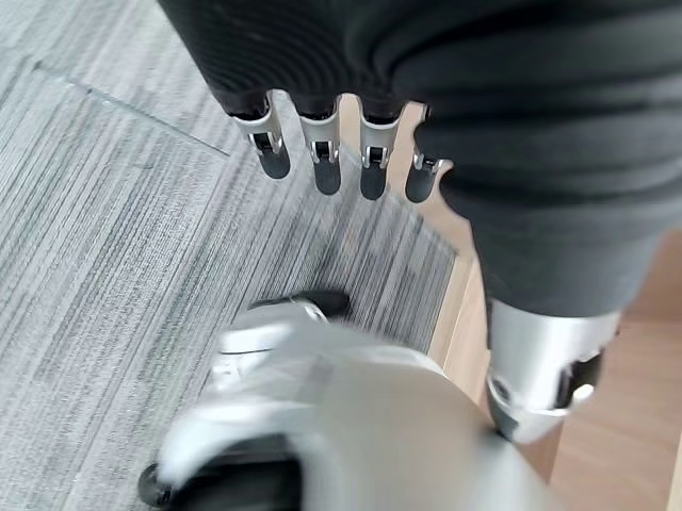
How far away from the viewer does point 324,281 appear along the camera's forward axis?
25.12 inches

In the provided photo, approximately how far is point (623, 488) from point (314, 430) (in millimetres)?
766

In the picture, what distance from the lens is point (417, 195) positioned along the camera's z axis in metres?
0.169

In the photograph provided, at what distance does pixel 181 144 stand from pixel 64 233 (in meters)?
0.226

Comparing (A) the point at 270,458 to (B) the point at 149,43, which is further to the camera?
(B) the point at 149,43

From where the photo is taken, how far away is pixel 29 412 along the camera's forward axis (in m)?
0.471

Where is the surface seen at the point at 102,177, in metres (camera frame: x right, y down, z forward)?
(-0.386, -0.151, 0.535)

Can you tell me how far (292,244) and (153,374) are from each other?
0.307 meters

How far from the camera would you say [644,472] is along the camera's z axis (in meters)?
0.576

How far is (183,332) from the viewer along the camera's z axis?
1.803ft

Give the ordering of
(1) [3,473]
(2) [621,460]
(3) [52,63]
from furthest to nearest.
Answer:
(2) [621,460] > (3) [52,63] > (1) [3,473]

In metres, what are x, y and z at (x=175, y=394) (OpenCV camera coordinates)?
(-0.273, 0.193, 0.536)

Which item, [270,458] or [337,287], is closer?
[270,458]

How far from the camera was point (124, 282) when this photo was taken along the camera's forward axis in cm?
53.1

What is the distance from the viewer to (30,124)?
1.669 ft

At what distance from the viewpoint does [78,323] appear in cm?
50.4

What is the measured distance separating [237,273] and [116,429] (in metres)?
0.291

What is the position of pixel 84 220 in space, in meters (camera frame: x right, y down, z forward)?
(-0.404, -0.080, 0.521)

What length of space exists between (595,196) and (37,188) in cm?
68.5

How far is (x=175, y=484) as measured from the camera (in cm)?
15.5

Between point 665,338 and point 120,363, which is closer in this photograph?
point 120,363

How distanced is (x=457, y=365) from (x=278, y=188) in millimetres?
485

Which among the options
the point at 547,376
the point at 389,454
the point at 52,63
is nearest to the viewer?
the point at 547,376
